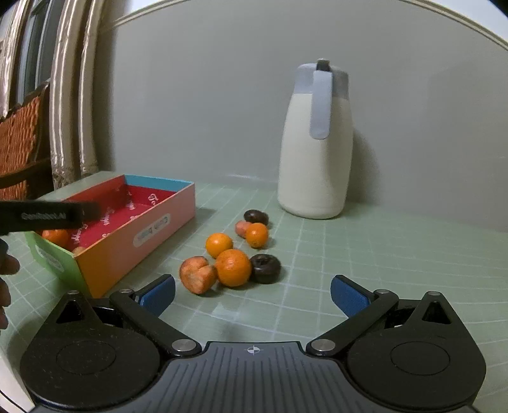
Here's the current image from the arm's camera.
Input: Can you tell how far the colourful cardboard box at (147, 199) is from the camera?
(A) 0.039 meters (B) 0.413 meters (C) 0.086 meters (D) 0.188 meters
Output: B
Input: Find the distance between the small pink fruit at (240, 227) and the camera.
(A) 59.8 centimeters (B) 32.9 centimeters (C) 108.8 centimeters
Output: B
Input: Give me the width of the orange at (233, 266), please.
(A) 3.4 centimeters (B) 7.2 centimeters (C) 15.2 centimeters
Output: A
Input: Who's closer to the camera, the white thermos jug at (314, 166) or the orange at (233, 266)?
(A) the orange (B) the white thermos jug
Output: A
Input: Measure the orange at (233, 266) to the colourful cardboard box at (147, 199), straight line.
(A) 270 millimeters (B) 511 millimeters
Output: A
